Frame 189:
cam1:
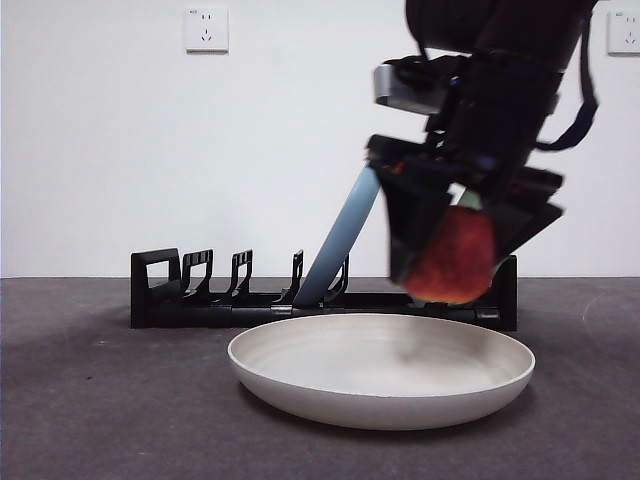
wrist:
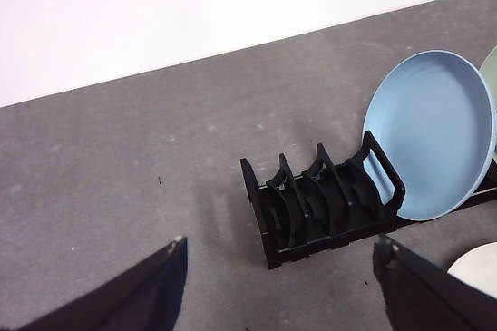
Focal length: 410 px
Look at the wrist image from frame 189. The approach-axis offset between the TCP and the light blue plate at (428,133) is 38 centimeters.
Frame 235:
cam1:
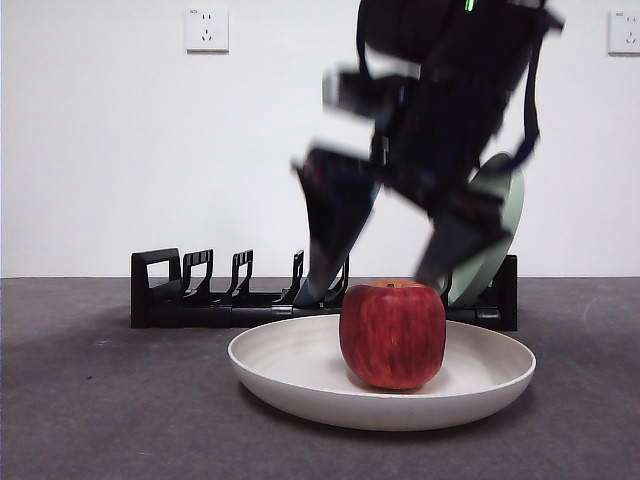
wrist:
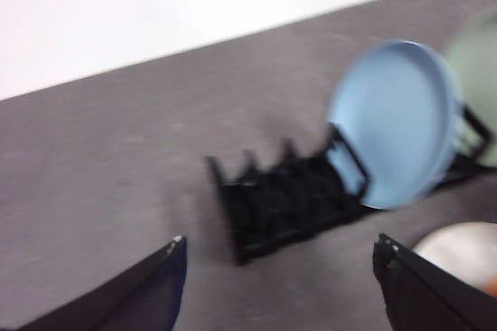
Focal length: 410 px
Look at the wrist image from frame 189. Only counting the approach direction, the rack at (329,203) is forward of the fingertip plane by 37 centimeters.
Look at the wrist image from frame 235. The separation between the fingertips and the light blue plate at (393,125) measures 41 centimeters.
